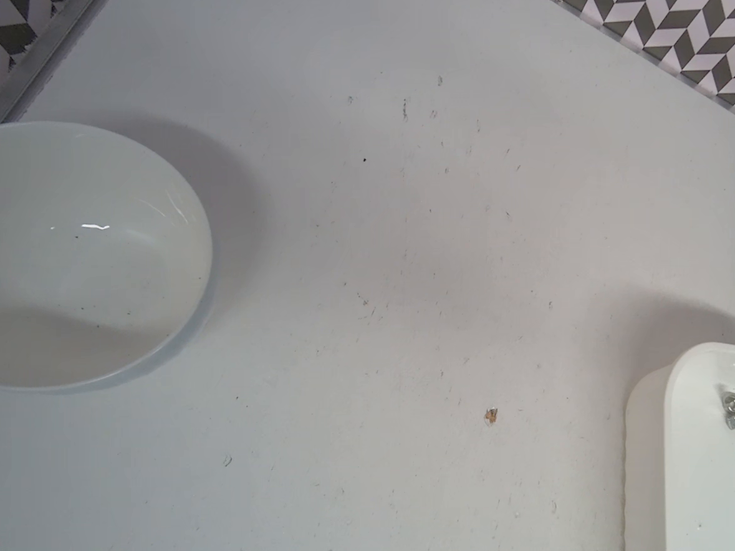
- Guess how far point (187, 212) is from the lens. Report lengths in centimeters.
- Around 27.9 cm.
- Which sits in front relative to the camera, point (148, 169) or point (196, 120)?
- Point (148, 169).
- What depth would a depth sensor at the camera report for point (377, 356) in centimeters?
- Around 29.7 cm.
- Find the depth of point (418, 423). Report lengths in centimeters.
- Around 28.3 cm.
